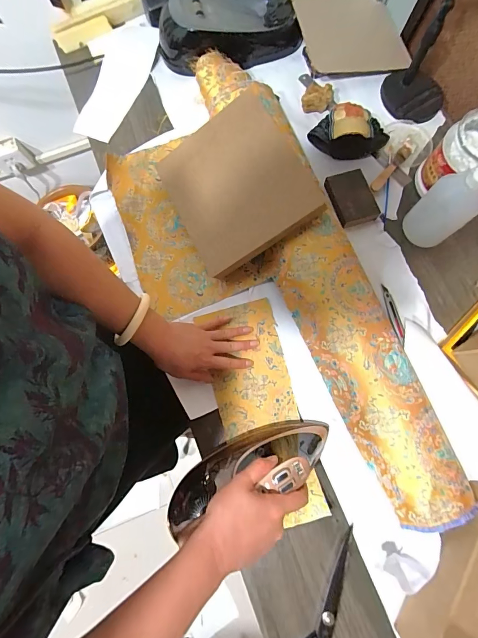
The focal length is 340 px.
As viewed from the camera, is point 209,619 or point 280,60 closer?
point 280,60

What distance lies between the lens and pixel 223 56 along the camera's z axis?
0.612 meters

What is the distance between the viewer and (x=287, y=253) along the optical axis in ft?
1.857

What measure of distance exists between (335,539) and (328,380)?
225mm

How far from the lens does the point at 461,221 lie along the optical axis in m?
0.541

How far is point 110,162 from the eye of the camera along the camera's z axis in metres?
0.641

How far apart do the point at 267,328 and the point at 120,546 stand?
986 mm

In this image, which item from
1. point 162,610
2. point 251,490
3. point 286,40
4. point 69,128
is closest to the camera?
point 162,610

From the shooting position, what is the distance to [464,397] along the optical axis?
1.793ft

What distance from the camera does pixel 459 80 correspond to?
66.5 centimetres

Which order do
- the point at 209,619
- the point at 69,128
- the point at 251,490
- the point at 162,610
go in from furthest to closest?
the point at 209,619 → the point at 69,128 → the point at 251,490 → the point at 162,610

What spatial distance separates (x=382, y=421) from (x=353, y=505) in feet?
0.528

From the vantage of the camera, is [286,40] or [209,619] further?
[209,619]

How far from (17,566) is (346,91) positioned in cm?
85.2

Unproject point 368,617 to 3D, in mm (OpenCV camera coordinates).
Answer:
(180, 409, 521)

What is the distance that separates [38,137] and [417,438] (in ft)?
3.704

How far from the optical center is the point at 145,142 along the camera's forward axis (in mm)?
641

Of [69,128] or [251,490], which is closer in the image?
[251,490]

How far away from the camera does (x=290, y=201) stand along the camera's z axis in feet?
1.710

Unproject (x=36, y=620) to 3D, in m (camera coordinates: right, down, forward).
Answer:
(-0.133, 0.195, 0.247)

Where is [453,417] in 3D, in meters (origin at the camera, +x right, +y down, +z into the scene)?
(0.331, 0.147, 0.545)

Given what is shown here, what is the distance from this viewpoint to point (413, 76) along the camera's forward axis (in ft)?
2.167

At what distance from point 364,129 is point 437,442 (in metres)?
0.520
